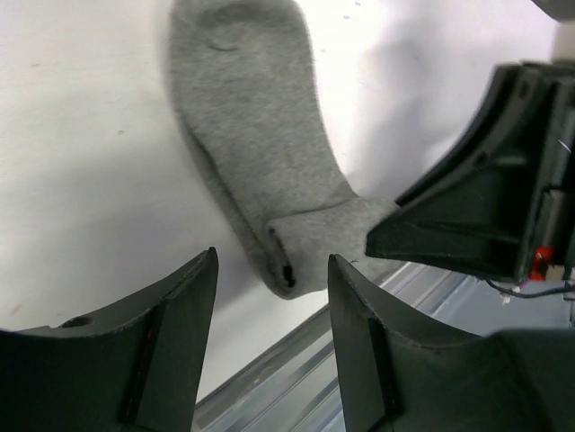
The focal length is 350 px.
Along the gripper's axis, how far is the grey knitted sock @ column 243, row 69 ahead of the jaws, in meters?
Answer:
0.085 m
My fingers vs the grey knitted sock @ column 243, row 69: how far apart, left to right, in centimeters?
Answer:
left: 1.7 cm
